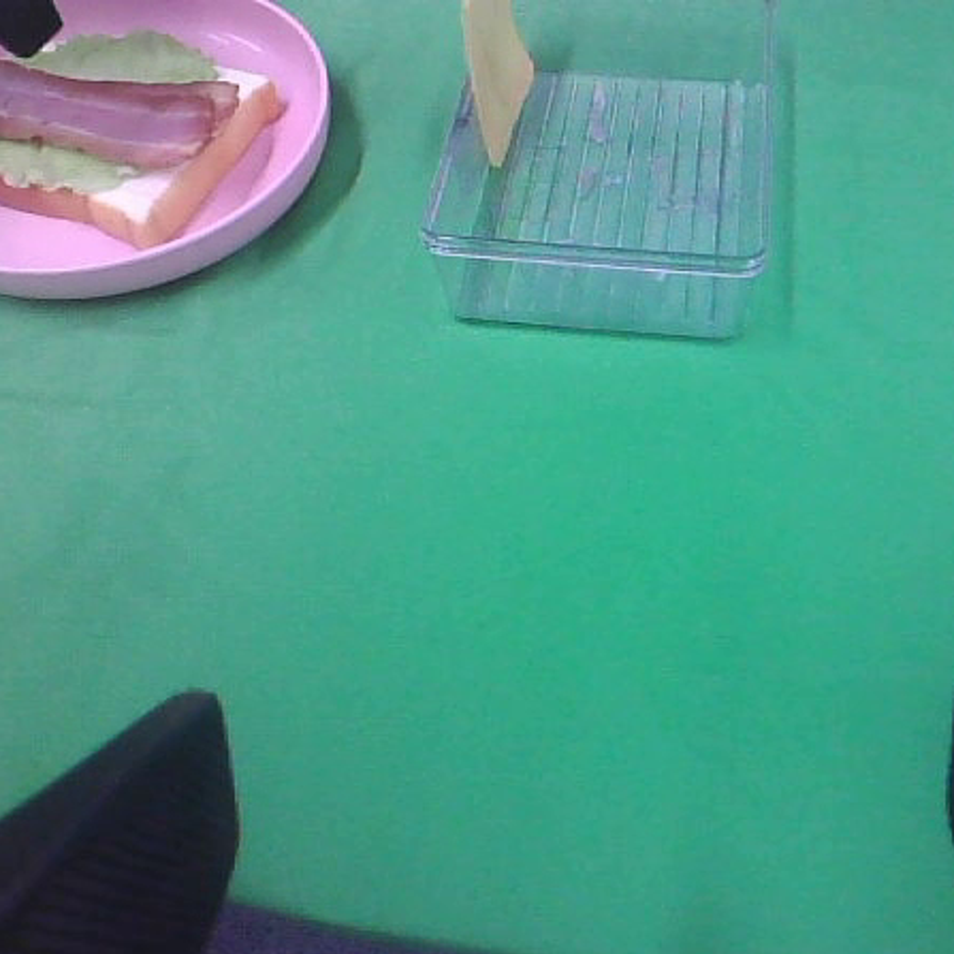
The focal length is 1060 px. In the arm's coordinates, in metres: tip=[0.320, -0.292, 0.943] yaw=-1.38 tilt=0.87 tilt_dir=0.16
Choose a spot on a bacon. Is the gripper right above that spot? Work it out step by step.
Bacon: at (146, 126)
Spot straight below the gripper: (534, 943)
Offset right in the image ≈ -0.173 m
Offset up in the image ≈ 0.333 m
Image right, in the arm's axes = (cos(yaw), sin(yaw)) = (cos(-1.38), sin(-1.38)) = (0.190, -0.982)
Image up, in the arm's axes = (-sin(yaw), cos(yaw)) = (0.982, 0.190)
Move = offset right × image right + offset up × image up = -0.173 × (0.190, -0.982) + 0.333 × (0.982, 0.190) = (0.294, 0.233) m
New position = tip + move = (0.320, -0.292) + (0.294, 0.233) = (0.614, -0.059) m
Length of the move = √(0.294² + 0.233²) = 0.375 m
Lined up (within 0.02 m)? 0.375 ≥ 0.02, so no
